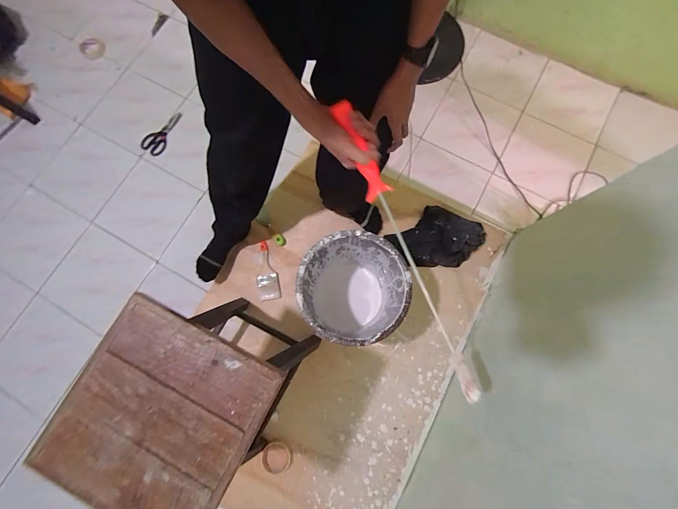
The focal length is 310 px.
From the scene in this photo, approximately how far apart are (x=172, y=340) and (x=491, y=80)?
58.07 inches

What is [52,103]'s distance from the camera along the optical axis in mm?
1215

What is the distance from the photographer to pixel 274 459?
96.3cm

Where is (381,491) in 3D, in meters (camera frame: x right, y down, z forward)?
(0.128, 0.712, 0.941)

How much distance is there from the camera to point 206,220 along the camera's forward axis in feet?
3.976

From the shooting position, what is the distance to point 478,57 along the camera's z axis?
4.412 feet

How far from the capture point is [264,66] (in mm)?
448

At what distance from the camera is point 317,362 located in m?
1.035

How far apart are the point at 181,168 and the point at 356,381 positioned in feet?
3.326

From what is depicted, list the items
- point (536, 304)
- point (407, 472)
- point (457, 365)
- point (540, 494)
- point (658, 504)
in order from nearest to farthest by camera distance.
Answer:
1. point (658, 504)
2. point (540, 494)
3. point (457, 365)
4. point (536, 304)
5. point (407, 472)

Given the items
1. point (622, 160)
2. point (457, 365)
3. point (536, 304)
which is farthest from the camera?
point (622, 160)

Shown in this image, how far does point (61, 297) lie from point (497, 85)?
177.8 cm

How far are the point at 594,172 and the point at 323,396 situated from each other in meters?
1.280

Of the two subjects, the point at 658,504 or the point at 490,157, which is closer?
the point at 658,504

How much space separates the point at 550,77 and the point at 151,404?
5.614ft

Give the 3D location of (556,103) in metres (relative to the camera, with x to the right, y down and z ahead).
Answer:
(0.883, -0.614, 1.268)

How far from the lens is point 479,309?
1.068 m

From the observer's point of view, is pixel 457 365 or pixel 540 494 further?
pixel 457 365

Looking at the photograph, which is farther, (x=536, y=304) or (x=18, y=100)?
(x=18, y=100)

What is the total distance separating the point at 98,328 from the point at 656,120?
223.1 centimetres

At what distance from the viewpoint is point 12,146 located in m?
1.161

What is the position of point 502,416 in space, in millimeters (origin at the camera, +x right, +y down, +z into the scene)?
(363, 360, 694)

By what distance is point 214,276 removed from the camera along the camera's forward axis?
1045 millimetres
